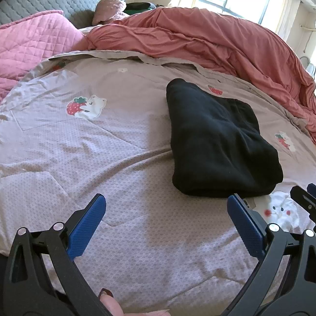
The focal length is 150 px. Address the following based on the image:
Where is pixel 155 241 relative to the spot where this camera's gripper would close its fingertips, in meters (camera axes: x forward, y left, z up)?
(0.017, 0.010, -0.060)

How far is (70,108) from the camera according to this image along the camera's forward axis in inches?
10.83

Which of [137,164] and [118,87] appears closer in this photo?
[137,164]

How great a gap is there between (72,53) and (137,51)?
257 mm

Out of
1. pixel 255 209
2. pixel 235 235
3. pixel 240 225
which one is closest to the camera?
pixel 240 225

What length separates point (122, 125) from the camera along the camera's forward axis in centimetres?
26.5

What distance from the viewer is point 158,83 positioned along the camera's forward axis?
1.300 feet

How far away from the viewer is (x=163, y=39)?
18.91 inches

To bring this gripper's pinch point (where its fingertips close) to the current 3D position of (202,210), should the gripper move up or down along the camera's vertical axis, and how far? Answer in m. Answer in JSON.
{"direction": "down", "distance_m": 0.036}

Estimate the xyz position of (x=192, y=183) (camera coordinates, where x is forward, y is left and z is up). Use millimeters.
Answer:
(163, -38, -28)

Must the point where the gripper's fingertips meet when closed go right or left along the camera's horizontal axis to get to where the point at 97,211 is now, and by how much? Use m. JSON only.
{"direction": "left", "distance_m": 0.050}

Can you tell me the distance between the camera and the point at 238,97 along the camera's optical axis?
1.485 feet

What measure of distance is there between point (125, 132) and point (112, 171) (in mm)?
83

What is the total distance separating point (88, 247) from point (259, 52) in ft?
2.843

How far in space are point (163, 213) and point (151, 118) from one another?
18.8 cm

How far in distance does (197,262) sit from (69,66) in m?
0.616

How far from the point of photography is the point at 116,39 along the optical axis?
0.483 meters

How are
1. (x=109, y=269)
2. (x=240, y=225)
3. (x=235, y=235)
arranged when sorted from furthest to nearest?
(x=235, y=235)
(x=109, y=269)
(x=240, y=225)

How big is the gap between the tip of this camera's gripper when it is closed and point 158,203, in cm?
5.4

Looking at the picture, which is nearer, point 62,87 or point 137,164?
point 137,164

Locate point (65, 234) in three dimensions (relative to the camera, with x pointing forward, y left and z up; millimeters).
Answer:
(63, 51, -42)

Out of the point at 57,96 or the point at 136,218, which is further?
the point at 57,96

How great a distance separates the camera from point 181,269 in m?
0.130

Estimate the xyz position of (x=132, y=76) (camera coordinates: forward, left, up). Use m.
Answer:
(0.401, 0.082, 0.246)

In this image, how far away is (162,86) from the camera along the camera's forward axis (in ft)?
1.276

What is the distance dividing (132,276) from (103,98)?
13.41 inches

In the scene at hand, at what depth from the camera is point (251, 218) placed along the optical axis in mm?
72
